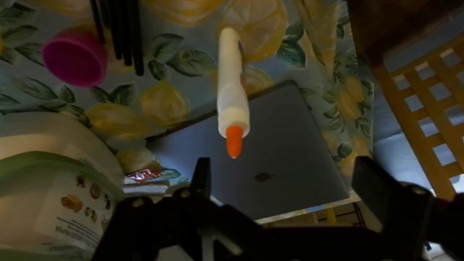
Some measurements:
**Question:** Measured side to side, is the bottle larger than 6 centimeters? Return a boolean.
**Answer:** False

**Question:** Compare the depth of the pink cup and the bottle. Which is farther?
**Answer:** The pink cup is more distant.

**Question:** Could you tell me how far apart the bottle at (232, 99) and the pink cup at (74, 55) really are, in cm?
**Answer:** Straight line: 18.3 centimeters.

